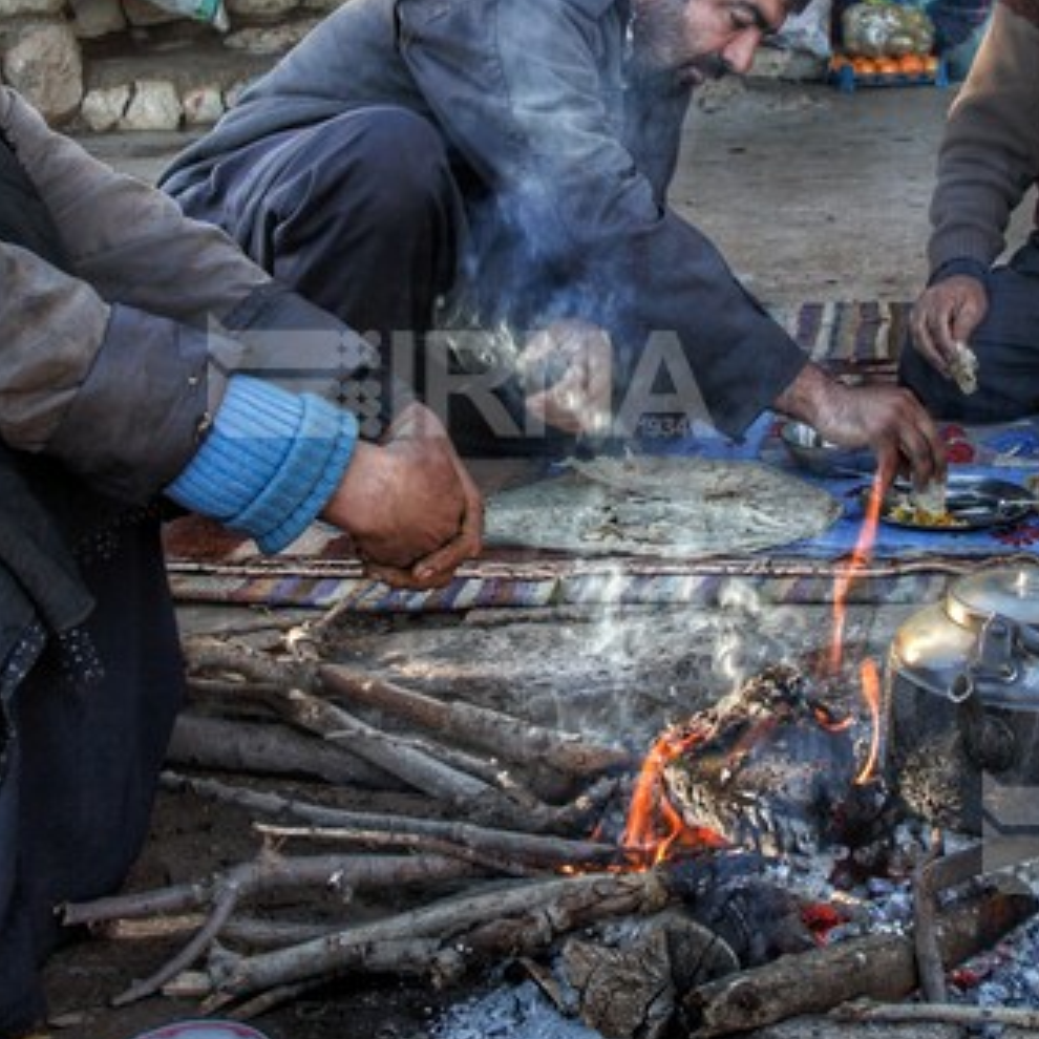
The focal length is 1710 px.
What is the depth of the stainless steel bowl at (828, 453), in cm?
409.8
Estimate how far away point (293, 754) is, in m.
2.65
